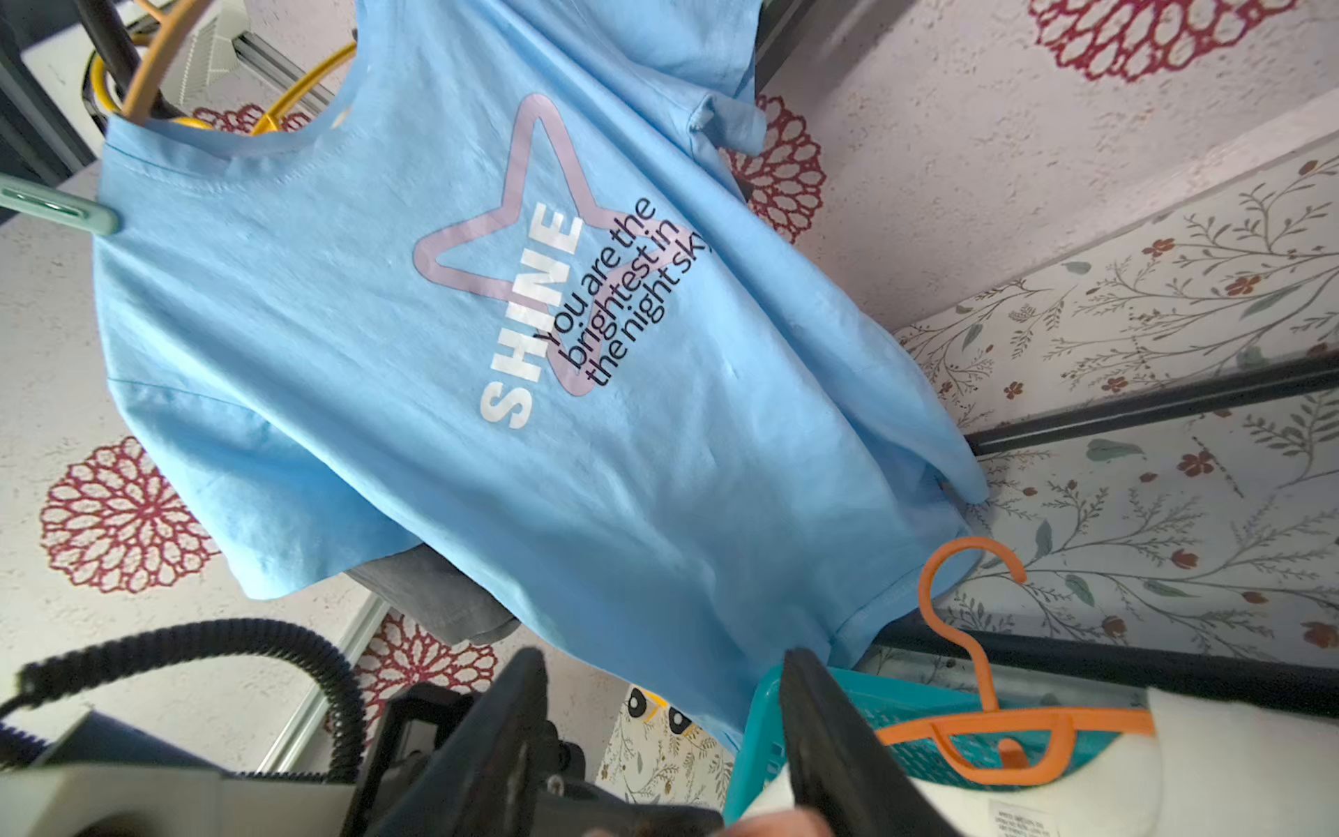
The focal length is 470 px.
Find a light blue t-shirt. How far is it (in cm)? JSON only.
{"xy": [462, 321], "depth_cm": 30.4}
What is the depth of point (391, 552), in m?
0.314
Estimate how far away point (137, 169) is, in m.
0.248
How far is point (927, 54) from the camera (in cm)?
41.1
